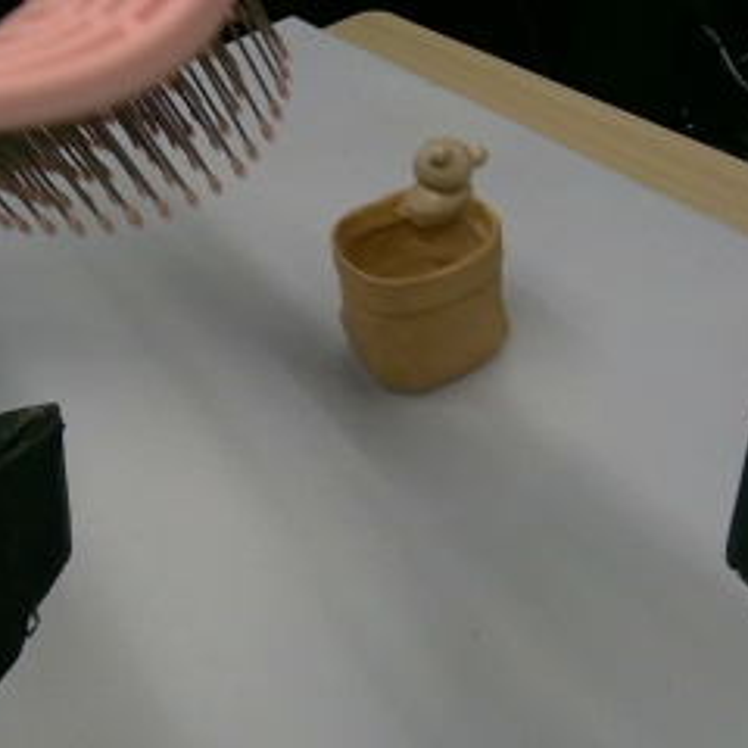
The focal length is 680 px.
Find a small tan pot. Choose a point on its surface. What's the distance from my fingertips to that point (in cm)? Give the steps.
Where the fingertips would meet: pixel (382, 413), depth ≈ 11.2 cm
Small tan pot: pixel (422, 291), depth ≈ 29.0 cm
Ahead = object depth − fingertip depth = 29.0 − 11.2 = 17.8 cm
Right of the fingertips ≈ 3.1 cm
Down from the fingertips ≈ -4.2 cm
Distance = √(ahead² + right² + down²) = √(17.8² + 3.1² + (-4.2)²) = 18.5 cm
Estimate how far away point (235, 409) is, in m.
0.351
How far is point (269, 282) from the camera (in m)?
0.412
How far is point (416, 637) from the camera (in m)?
0.267
